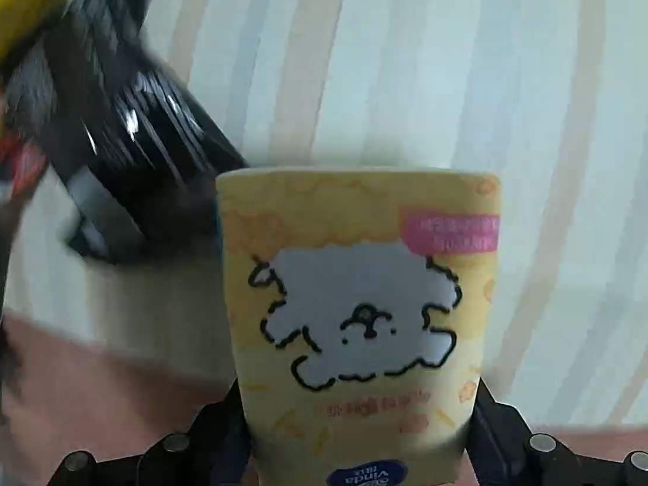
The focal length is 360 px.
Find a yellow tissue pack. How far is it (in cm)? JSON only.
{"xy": [359, 279], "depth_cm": 7.2}
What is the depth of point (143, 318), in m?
0.128
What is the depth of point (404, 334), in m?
0.076
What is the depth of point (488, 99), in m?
0.099
